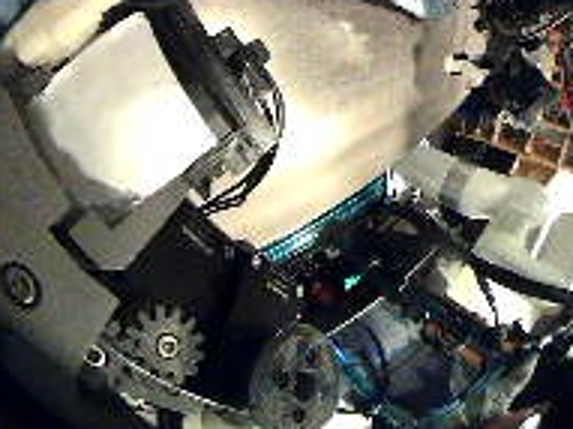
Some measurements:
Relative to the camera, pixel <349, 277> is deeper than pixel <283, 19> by 43 centimetres.
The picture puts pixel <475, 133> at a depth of 189 centimetres.
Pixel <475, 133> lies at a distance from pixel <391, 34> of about 257 centimetres.
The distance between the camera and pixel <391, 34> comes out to 18 centimetres.
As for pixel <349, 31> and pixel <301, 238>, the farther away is pixel <301, 238>.
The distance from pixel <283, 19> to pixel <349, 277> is 55 centimetres.
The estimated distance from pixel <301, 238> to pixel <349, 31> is 38 centimetres.
